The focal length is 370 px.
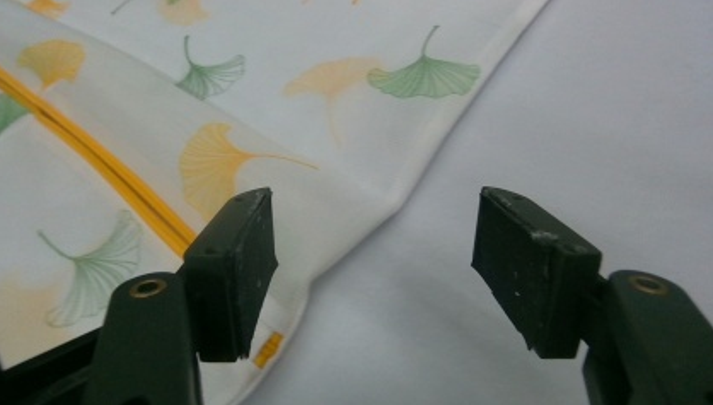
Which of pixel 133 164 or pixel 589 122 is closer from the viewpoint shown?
pixel 589 122

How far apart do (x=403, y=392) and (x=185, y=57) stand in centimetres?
22.7

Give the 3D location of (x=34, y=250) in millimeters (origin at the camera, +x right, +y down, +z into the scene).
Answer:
(-158, 24, 180)

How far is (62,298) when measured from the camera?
0.17 meters

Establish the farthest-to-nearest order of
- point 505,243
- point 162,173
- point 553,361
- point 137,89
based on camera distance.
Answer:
point 137,89 → point 162,173 → point 553,361 → point 505,243

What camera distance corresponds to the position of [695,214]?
0.459 ft

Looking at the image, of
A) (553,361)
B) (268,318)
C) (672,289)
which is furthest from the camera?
(268,318)

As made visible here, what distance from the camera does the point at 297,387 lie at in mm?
133

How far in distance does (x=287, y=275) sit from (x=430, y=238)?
0.200 feet

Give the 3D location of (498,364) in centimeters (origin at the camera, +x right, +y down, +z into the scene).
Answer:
(4.9, 5.5, 12.6)

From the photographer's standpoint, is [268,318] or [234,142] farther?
[234,142]

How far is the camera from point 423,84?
0.630ft

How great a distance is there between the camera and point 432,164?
0.553 ft

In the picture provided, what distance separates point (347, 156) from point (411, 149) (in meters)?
0.03

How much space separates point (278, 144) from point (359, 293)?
8.7cm

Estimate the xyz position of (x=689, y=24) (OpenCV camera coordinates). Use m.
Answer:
(0.164, -0.087, 0.183)

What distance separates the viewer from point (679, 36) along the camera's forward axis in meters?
0.18

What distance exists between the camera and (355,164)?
0.573 ft

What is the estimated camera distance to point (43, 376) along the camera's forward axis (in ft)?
0.20

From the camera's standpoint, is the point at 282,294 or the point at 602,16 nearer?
the point at 282,294

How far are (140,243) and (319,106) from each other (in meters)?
0.11

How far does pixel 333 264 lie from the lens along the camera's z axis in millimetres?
153

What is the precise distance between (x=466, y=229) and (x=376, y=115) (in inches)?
2.92
